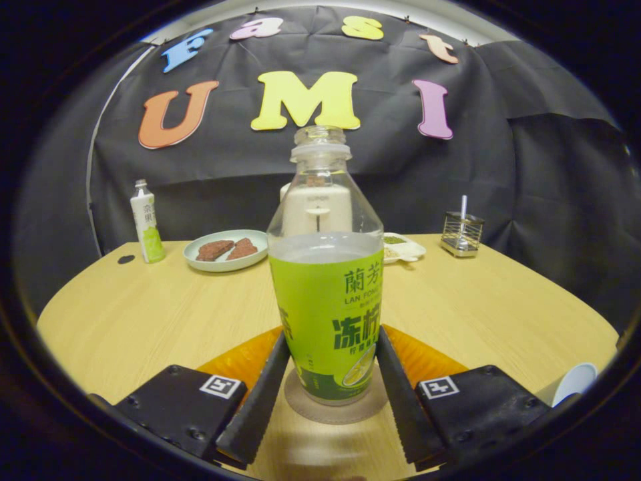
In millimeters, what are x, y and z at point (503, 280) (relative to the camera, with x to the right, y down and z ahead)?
(361, 89, 304)

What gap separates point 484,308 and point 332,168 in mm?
311

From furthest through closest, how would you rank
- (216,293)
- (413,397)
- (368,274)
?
(216,293), (368,274), (413,397)

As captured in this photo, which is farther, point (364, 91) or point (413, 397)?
point (364, 91)

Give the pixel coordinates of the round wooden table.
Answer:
(137, 313)

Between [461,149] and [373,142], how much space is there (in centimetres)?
35.7

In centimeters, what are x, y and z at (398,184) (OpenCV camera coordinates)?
(23.9, -20.2, 61.3)

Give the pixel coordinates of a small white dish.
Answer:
(402, 248)

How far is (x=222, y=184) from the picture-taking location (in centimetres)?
55.0

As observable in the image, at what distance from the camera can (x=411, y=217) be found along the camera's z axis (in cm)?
65.0

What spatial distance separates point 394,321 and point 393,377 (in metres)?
0.17

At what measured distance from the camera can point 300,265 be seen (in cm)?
9.5

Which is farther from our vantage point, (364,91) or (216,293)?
(364,91)

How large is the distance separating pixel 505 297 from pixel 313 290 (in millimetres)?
360

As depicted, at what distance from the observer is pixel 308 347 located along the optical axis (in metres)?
0.10

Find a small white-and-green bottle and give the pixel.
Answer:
[146,230]

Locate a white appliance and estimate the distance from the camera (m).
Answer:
(317, 207), 0.099 m

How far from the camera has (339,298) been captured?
0.09 m

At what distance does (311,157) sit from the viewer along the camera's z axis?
0.11 metres

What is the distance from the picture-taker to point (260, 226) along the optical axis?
1.977ft

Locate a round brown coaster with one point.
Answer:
(364,409)

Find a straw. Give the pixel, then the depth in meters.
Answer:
(464, 207), 0.462 meters

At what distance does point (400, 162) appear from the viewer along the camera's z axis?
0.59 meters
